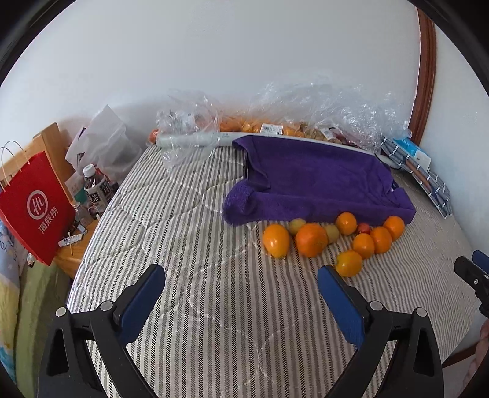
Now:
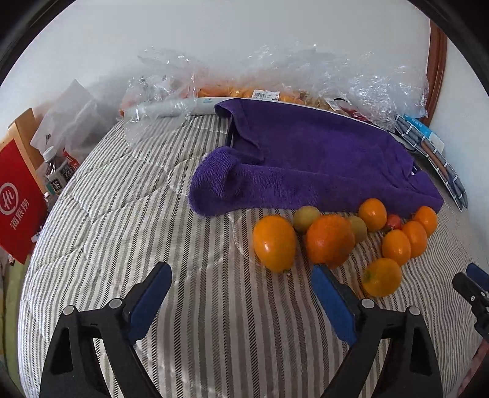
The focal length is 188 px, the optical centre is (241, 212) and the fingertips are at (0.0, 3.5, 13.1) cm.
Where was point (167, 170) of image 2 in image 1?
[201, 193]
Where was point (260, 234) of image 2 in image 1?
[267, 236]
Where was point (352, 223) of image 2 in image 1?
[327, 229]
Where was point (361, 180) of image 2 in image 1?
[344, 200]
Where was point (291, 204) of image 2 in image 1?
[289, 218]
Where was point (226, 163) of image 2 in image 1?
[246, 191]
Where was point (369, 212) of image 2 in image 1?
[343, 222]
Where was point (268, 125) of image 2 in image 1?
[274, 157]
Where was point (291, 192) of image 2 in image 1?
[289, 209]
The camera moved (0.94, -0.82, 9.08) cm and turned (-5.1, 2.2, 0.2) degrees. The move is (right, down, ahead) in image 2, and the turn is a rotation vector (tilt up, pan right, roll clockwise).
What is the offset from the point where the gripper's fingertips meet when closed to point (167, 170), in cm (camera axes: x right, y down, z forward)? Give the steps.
Match in image 1: (201, 193)
Lens distortion: too large to triangulate
Estimated depth ≈ 20.6 cm
Right of the camera ≈ -8.7 cm
Down from the camera ≈ -4.9 cm
From the fingertips = (right, down, depth) − fingertips = (-8.7, -4.9, 20.6) − (0.0, 3.5, 13.1) = (-8.7, -8.4, 7.5) cm
Would the fingertips close on that exact spot? no
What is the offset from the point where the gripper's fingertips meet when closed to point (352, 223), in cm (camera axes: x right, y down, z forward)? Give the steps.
Match in image 1: (327, 229)
Lens distortion: too large to triangulate
Estimated depth ≈ 14.2 cm
Right of the camera ≈ 9.6 cm
Down from the camera ≈ 1.0 cm
From the fingertips = (right, down, depth) − fingertips = (9.6, 1.0, 14.2) − (0.0, 3.5, 13.1) = (9.6, -2.5, 1.1) cm
Would the fingertips close on that exact spot? no
